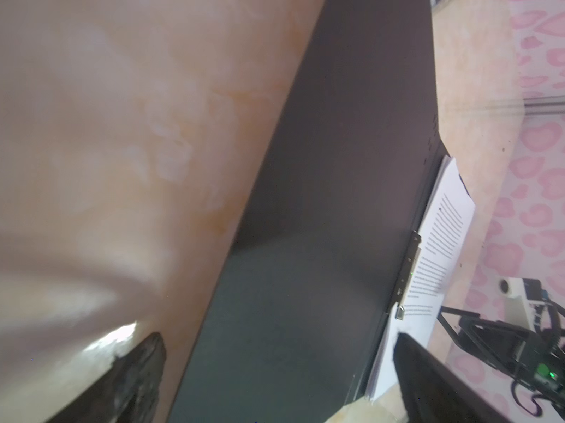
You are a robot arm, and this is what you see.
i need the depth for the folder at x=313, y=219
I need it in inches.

5.3 in

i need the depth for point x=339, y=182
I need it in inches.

5.6 in

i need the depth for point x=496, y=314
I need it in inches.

26.4 in

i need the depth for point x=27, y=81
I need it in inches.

2.7 in

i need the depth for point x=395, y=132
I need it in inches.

7.2 in

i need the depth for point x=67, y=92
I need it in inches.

2.9 in

